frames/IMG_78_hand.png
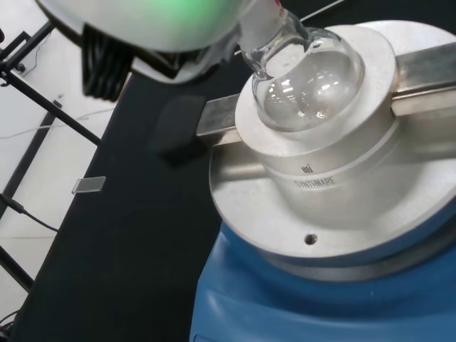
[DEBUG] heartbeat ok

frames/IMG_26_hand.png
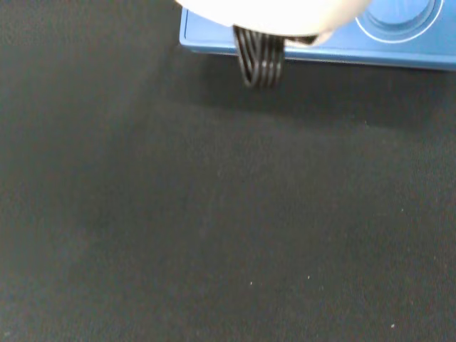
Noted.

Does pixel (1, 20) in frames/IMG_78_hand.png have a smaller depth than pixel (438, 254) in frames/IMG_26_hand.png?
no
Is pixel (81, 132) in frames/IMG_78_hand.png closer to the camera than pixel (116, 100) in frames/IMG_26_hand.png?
no
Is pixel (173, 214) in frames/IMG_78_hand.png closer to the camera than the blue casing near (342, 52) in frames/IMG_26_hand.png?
no
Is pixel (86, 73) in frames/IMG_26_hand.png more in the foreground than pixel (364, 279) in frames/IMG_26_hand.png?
no
